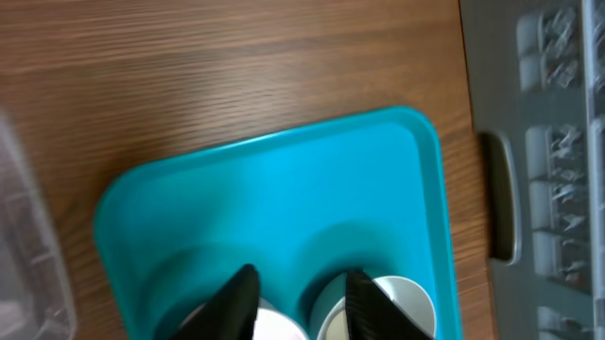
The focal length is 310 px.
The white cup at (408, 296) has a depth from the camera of 28 cm.
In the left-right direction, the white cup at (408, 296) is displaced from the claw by 10 cm right.
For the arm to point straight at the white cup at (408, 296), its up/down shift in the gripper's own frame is 16 cm down.
